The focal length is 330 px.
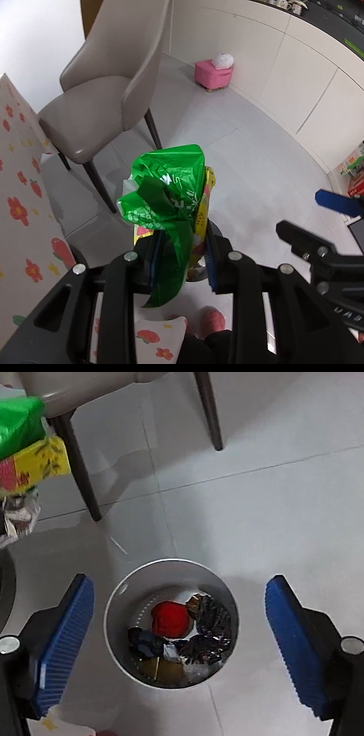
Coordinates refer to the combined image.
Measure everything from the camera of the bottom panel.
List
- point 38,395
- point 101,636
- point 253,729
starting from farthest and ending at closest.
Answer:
1. point 101,636
2. point 253,729
3. point 38,395

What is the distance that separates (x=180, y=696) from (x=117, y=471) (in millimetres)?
661

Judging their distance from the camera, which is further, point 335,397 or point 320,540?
point 335,397

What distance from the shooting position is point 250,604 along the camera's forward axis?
31.80 inches

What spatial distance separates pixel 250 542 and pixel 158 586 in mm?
288

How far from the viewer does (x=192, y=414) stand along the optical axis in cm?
102.3

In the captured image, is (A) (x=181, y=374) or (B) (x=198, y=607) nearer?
(B) (x=198, y=607)

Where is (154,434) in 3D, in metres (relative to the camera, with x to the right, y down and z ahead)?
(-0.090, -0.379, 1.001)

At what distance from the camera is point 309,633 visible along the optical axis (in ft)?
0.29

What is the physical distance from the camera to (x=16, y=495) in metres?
0.15

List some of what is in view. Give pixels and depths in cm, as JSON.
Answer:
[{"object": "gold box", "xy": [163, 670], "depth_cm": 70.4}, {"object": "round bin", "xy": [120, 614], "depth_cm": 64.7}]

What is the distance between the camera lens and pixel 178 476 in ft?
3.09

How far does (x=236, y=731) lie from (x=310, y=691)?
746 millimetres

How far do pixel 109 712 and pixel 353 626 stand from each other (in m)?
0.65

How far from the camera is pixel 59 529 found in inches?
35.68

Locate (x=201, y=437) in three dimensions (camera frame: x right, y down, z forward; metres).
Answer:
(0.062, -0.364, 0.988)

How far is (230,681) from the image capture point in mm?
747

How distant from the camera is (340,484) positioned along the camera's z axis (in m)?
0.90
